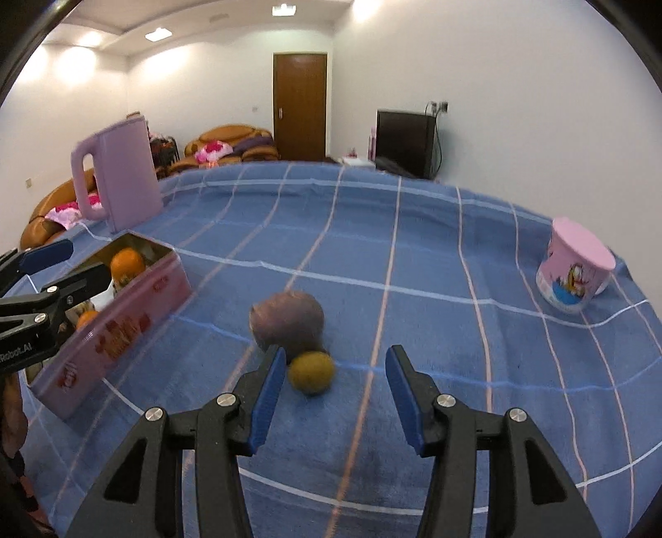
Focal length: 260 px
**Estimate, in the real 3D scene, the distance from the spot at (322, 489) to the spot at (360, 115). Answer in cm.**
318.6

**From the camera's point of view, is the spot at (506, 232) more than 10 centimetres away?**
yes

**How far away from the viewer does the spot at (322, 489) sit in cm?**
10.2

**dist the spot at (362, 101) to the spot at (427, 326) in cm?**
301.7

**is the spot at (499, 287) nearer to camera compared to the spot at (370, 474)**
no

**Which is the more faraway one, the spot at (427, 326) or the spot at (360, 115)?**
spot at (360, 115)

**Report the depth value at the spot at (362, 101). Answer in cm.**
232.7

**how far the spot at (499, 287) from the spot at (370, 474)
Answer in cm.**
22.9

